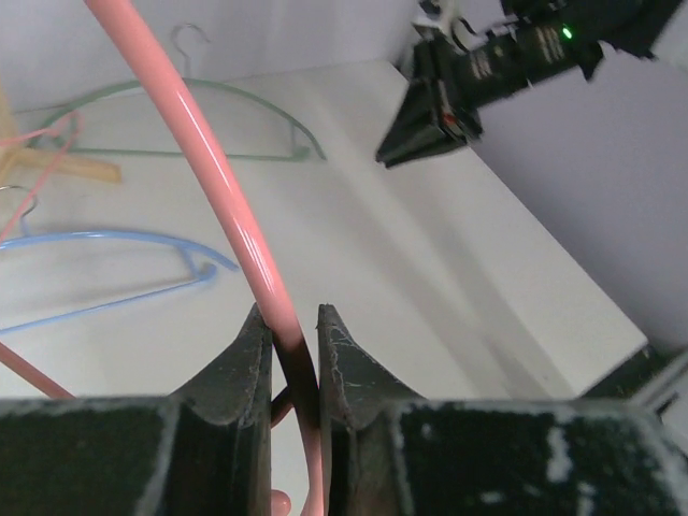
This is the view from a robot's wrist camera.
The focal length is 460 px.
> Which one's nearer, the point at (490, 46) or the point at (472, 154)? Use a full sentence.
Of the point at (490, 46) and the point at (472, 154), the camera is closer to the point at (490, 46).
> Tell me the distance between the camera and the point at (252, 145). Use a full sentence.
The distance from the camera to the point at (252, 145) comes out to 71.3 cm.
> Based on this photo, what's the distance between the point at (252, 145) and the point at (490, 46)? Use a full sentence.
The vector from the point at (252, 145) to the point at (490, 46) has a length of 39.5 cm.
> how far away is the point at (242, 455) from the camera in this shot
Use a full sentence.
The distance from the camera to the point at (242, 455) comes out to 5.3 cm.
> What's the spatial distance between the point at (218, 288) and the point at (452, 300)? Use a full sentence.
Between the point at (218, 288) and the point at (452, 300), the distance is 32.1 cm.
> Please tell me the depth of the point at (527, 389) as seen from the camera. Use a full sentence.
The point at (527, 389) sits 61.5 cm from the camera.
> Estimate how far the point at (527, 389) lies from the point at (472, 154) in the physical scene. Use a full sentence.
The vector from the point at (472, 154) to the point at (527, 389) has a length of 44.4 cm.
